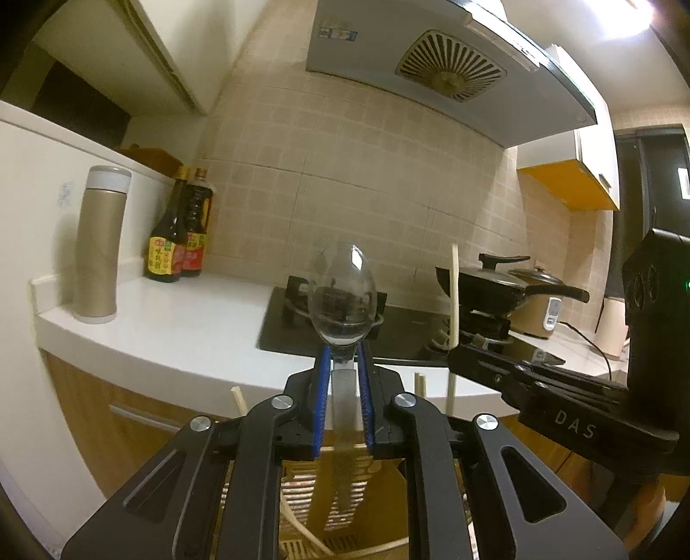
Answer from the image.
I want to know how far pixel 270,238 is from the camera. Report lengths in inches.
It's 30.6 in away.
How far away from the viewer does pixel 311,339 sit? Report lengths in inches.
It's roughly 15.5 in from the lens.
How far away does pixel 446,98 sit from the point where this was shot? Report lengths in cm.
72.8 cm.
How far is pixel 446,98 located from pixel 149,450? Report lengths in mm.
Roughly 1209 mm.
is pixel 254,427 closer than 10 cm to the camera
yep
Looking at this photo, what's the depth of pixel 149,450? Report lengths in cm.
Roughly 23.5 cm.
